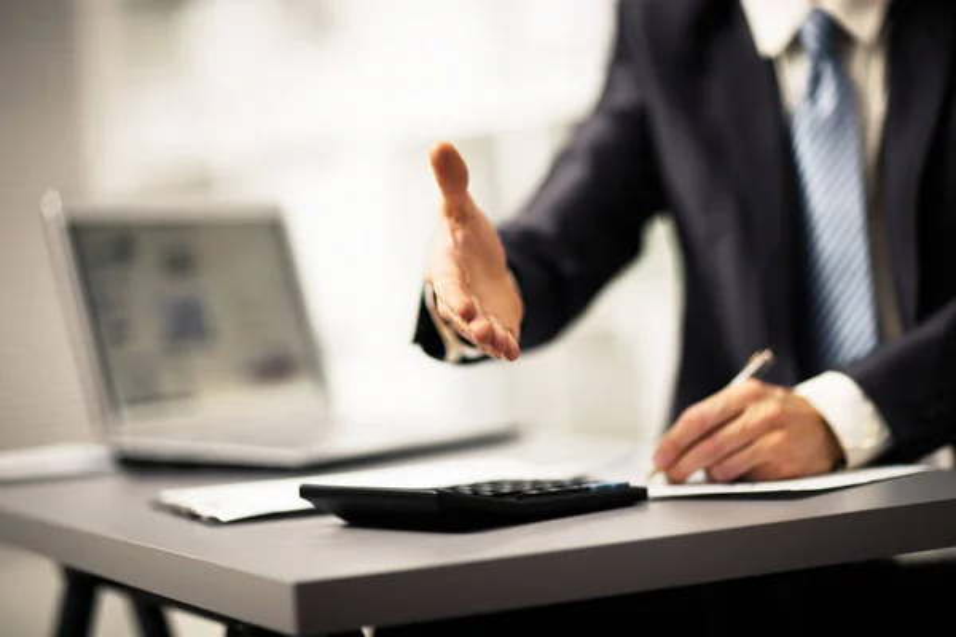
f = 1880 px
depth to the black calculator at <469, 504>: 1.1 metres
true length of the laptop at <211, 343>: 0.5 metres
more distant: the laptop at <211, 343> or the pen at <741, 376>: The laptop
